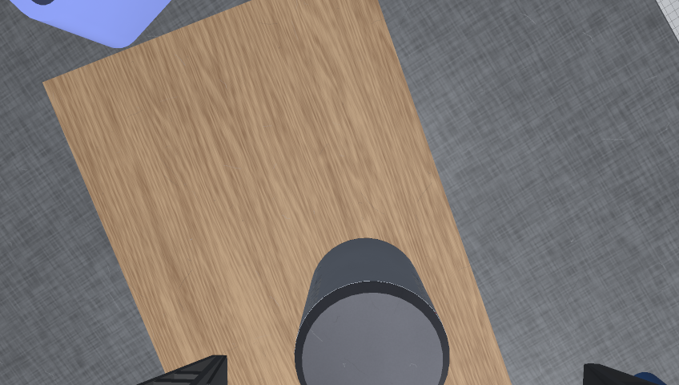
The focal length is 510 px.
The gripper's remaining advance to be level with the spot at pixel (116,8) is 141 millimetres.
The hand-frame displacement from the fingertips to the spot at pixel (505,97) is 81 millimetres right, 99 millimetres up and 192 millimetres forward.
The Euclidean distance from the gripper fingertips to the can is 82 millimetres.
The horizontal offset in the image from the tool tip to the spot at pixel (353,67) is 18 millimetres left.
Getting the TCP in line with the spot at pixel (116,8) takes 150 millimetres left and 145 millimetres up.
